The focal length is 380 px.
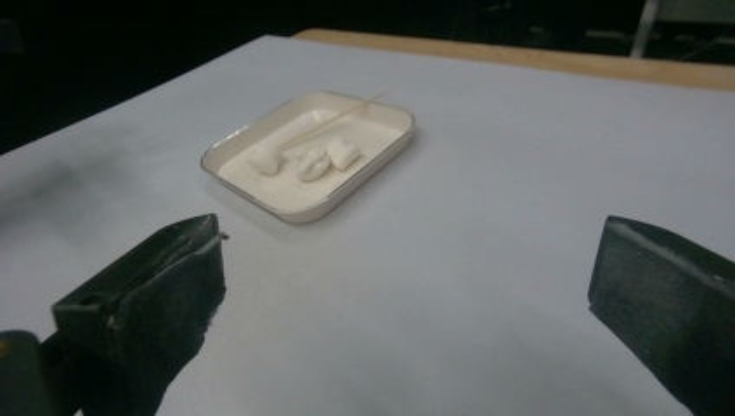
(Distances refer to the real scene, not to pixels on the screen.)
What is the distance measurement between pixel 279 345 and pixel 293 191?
131 mm

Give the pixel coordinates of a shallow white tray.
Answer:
[389,146]

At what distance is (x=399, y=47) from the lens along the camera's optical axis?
0.552 meters

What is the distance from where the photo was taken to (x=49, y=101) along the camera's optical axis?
2.591 ft

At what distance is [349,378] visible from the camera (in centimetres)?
18.2

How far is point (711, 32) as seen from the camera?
1.487 meters

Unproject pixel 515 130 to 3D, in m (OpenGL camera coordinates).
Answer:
(0.123, 0.063, -0.310)

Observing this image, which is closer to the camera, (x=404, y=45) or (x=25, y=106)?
(x=404, y=45)

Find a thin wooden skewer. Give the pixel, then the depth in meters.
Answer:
[359, 106], 0.363 meters

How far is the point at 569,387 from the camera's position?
161 millimetres

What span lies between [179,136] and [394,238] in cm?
30.0

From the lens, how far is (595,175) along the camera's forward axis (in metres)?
0.254

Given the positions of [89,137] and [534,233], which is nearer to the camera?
[534,233]

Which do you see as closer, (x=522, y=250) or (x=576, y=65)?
(x=522, y=250)

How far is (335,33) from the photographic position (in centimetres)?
67.0

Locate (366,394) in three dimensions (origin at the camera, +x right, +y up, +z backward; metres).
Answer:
(0.000, -0.087, -0.175)

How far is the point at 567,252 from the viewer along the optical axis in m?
0.212

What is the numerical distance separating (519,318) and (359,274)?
0.091 metres

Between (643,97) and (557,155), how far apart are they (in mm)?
111
